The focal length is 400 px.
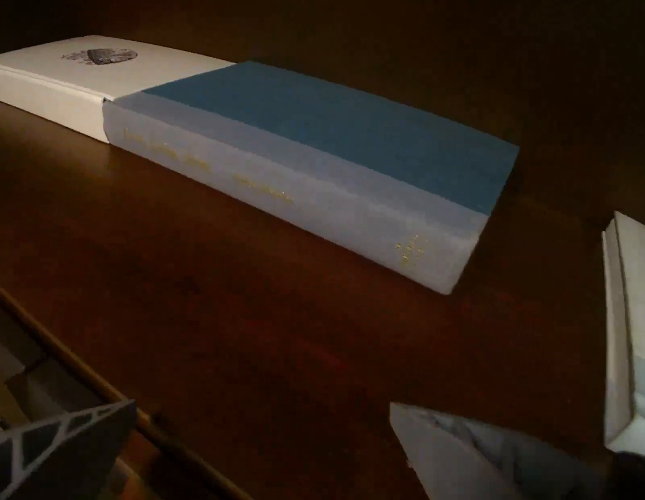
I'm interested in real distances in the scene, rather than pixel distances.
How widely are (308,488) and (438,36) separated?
29.0 cm

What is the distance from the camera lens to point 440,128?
27.7 cm

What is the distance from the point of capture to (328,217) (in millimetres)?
192

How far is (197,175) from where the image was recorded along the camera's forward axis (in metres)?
0.224

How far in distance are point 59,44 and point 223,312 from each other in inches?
15.84

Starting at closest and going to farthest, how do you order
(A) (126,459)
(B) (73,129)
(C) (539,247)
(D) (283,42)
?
(A) (126,459)
(C) (539,247)
(B) (73,129)
(D) (283,42)

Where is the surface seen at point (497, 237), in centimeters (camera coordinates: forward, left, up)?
(23.1, -10.0, 0.8)

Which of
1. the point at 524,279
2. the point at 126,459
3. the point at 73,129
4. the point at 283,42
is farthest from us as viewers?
the point at 283,42

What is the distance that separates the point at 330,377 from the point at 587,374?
4.34 inches

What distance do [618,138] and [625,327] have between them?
0.147 metres

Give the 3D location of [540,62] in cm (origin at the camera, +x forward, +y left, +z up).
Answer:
(25.4, -14.1, 12.2)

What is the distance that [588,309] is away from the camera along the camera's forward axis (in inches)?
7.55

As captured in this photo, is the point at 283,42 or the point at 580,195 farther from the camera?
the point at 283,42

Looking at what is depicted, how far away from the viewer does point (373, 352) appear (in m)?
0.148

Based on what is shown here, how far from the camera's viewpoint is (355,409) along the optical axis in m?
0.127

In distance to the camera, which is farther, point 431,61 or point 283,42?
point 283,42

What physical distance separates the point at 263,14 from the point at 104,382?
0.326 meters

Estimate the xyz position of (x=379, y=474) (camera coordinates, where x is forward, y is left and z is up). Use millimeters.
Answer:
(110, -19, -66)

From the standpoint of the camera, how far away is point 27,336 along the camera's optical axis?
130 millimetres

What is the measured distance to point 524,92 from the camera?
268 millimetres

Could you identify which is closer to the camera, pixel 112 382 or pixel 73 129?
pixel 112 382

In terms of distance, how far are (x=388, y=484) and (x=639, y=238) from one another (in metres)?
0.230

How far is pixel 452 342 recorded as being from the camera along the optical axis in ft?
0.520
